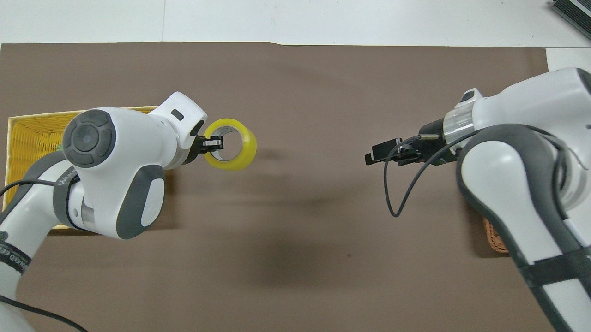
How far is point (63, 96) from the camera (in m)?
0.899
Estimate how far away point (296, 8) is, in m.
0.955
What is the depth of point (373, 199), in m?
0.859
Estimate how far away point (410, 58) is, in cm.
93.0
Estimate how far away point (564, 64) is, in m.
0.929
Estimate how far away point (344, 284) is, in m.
0.841
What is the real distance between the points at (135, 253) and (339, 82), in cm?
72.9
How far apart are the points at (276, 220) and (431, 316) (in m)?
0.478
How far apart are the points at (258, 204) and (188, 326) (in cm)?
35.8
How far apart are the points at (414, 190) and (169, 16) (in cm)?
87.4
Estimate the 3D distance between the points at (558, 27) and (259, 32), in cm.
89.6
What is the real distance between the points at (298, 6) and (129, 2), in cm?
50.9
